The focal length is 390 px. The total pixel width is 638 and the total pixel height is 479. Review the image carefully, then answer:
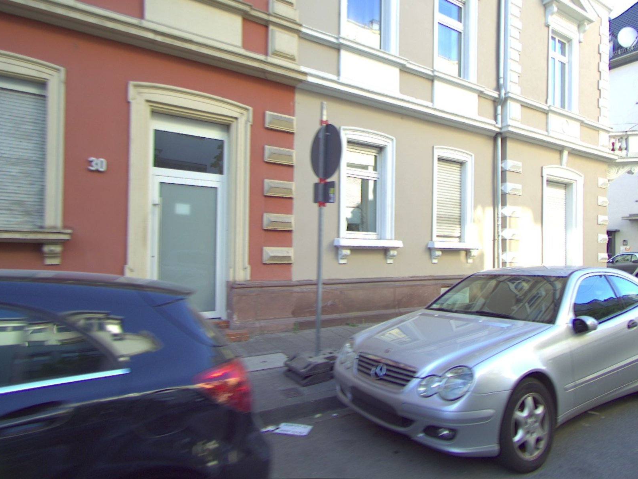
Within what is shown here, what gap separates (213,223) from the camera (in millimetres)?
6290

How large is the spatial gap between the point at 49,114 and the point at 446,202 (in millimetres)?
7501

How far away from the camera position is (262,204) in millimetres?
6453

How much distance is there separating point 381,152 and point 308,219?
2.23 m

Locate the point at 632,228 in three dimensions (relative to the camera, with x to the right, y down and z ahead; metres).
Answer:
(18.19, -0.62, 22.76)

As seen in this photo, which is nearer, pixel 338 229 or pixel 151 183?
pixel 151 183

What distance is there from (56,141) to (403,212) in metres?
5.97

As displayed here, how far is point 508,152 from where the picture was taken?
961 centimetres

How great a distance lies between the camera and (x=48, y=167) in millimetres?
4977

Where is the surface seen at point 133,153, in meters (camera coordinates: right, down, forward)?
(-2.56, -1.14, 5.44)

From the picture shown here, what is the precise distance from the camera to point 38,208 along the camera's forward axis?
16.3ft

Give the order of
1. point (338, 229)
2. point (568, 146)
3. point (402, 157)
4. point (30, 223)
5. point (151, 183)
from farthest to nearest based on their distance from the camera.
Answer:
point (568, 146)
point (402, 157)
point (338, 229)
point (151, 183)
point (30, 223)

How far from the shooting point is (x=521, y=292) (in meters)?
5.00

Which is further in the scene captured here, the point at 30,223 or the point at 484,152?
the point at 484,152

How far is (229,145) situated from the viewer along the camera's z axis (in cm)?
621

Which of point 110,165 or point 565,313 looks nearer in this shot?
point 565,313

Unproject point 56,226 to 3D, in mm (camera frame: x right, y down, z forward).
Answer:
(-3256, -159, 4868)

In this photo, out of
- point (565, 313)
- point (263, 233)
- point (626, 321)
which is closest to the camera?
point (565, 313)

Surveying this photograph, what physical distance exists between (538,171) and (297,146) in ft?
22.8

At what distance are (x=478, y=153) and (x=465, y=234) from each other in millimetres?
1891

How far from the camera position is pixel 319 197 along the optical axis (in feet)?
14.6

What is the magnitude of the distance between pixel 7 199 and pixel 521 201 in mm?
10277

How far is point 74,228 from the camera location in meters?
5.10
